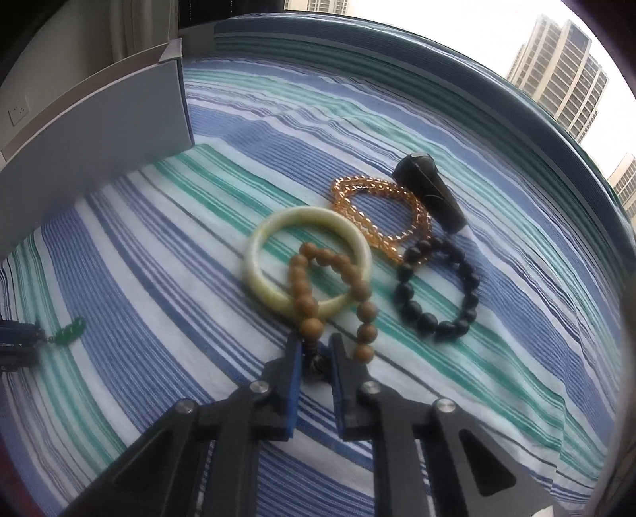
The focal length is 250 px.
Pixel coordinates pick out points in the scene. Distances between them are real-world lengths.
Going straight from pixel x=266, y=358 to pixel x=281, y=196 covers 4.6 inches.
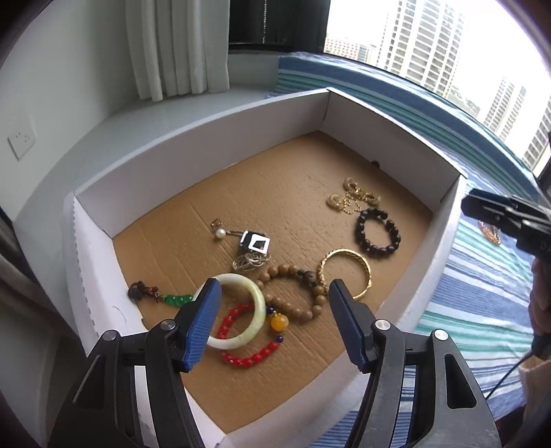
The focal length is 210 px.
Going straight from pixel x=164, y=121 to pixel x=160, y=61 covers 9.5 inches.
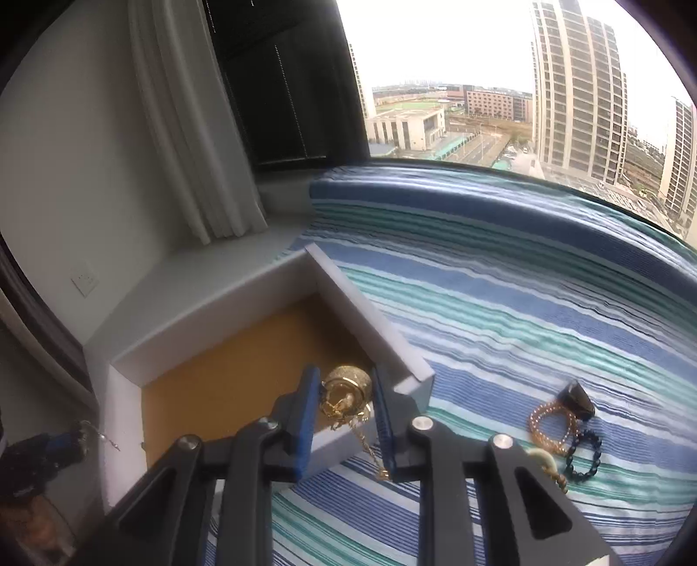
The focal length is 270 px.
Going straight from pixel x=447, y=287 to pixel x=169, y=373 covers 22.4 inches.
